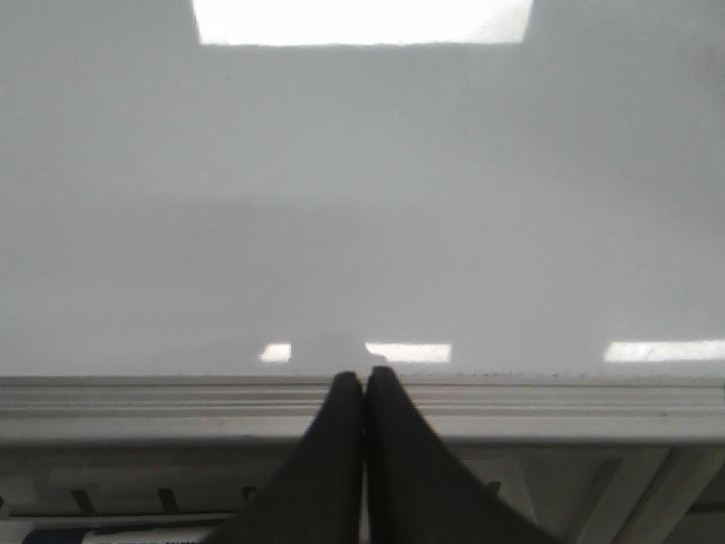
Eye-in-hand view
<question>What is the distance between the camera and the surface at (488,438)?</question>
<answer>166 millimeters</answer>
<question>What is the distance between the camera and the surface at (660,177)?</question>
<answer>201 millimeters</answer>
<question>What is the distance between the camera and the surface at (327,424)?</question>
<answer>90 millimeters</answer>
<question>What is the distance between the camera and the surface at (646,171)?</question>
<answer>201 millimeters</answer>
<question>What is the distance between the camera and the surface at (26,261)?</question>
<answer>178 millimeters</answer>
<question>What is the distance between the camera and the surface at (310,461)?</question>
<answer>79 millimeters</answer>
